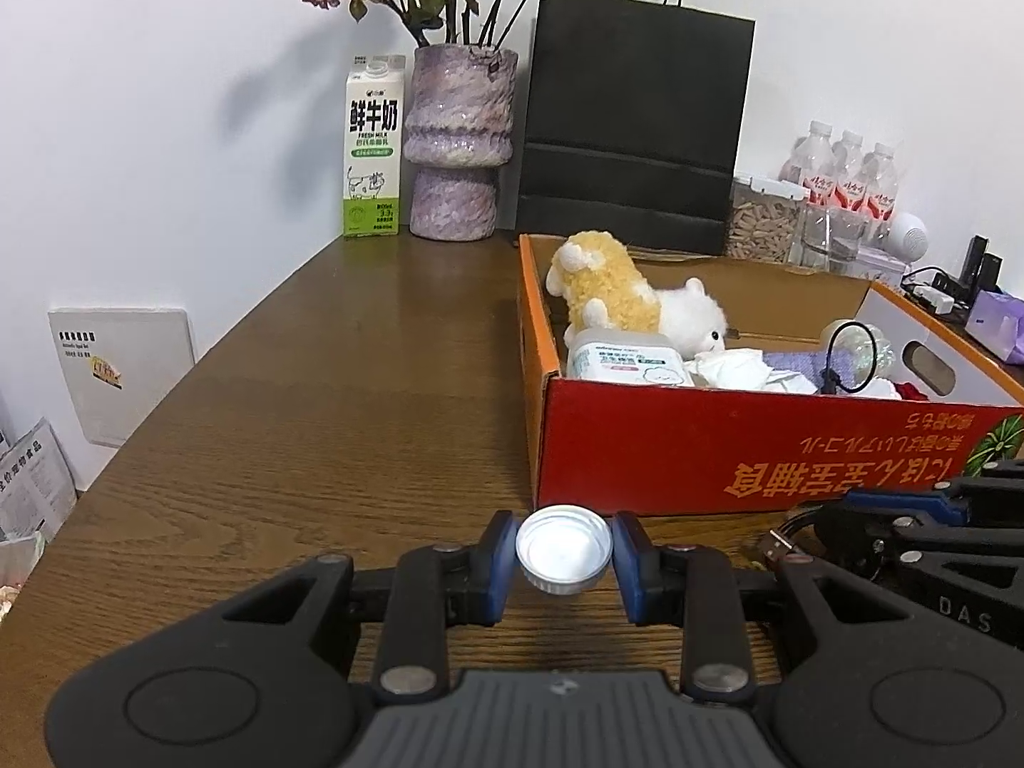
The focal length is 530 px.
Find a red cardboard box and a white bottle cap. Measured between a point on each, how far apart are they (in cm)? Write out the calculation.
Red cardboard box: at (712, 443), depth ~ 21.9 cm
White bottle cap: at (562, 550), depth ~ 14.1 cm
Offset across the image ~ 6.6 cm
Depth offset = 21.9 - 14.1 = 7.8 cm
Straight-line distance = sqrt(offset across the image**2 + depth offset**2) = sqrt(6.6**2 + 7.8**2) = 10.2 cm
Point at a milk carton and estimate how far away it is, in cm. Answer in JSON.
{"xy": [373, 144], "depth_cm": 56.7}
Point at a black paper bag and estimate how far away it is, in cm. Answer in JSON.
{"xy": [635, 123], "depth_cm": 56.4}
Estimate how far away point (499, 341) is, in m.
0.393
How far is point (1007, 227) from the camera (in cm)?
72.7
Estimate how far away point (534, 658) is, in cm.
17.4
